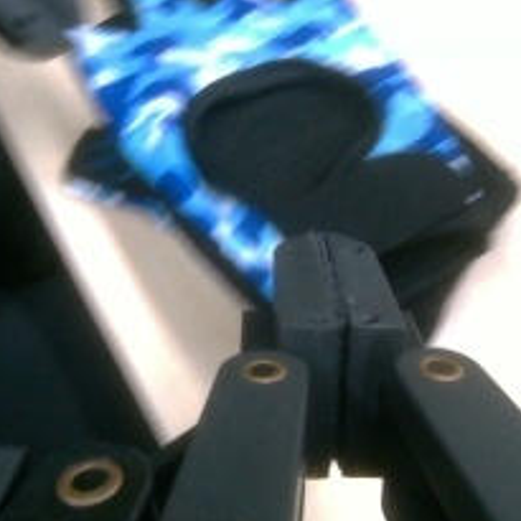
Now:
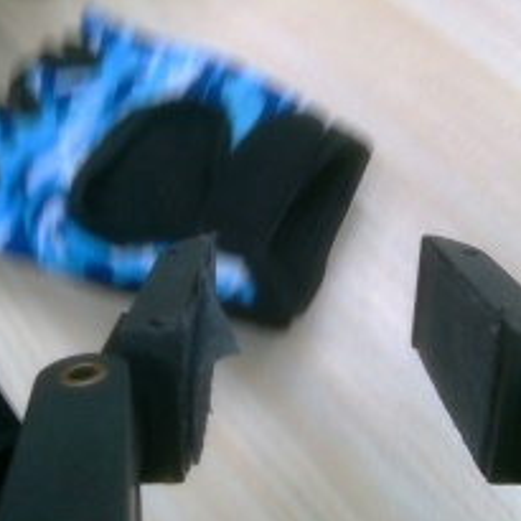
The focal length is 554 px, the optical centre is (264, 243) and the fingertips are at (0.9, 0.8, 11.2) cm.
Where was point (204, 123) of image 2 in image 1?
[354, 115]
